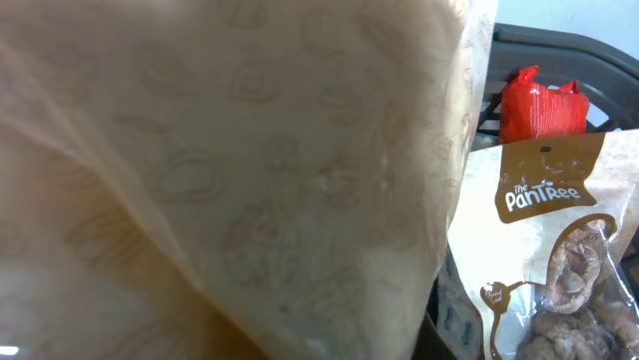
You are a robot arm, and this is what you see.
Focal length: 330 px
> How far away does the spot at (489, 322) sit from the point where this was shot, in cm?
The spot at (489, 322) sits about 23.5 centimetres away.
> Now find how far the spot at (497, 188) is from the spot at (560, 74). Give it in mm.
roughly 124 millimetres
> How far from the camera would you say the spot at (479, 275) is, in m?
Its depth is about 0.242 metres.
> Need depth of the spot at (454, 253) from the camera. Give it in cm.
24.3 centimetres or so.
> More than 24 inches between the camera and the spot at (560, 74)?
no
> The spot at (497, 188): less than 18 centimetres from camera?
no
